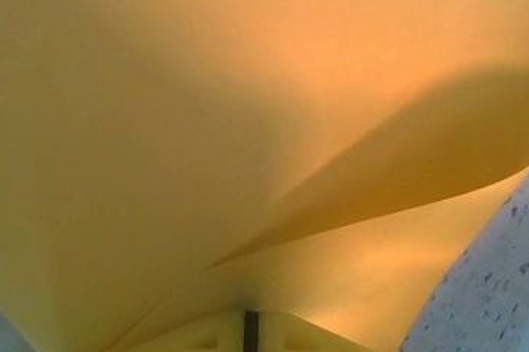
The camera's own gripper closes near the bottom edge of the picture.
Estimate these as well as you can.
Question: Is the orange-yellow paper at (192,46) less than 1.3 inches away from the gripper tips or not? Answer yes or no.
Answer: No

